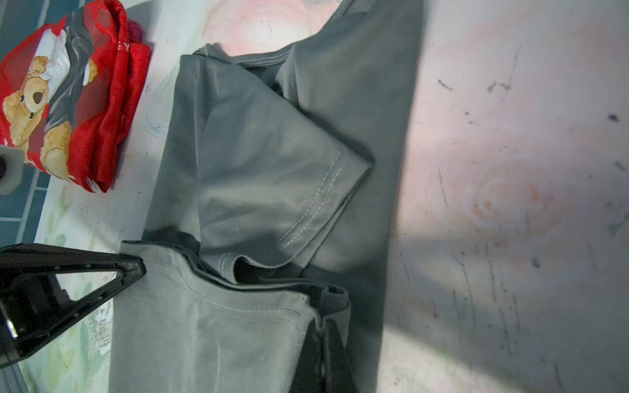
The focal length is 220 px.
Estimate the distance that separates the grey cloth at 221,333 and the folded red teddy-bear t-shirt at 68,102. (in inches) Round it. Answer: Straight line: 13 in.
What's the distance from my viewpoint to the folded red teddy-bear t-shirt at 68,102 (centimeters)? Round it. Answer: 27 cm or so.
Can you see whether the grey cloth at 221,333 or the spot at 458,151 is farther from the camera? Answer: The grey cloth at 221,333, I'd say.
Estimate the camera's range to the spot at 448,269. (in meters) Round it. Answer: The camera is 0.11 m from the spot at 448,269.
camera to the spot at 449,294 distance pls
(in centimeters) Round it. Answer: Its depth is about 11 cm.
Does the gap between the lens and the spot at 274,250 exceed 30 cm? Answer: Nope
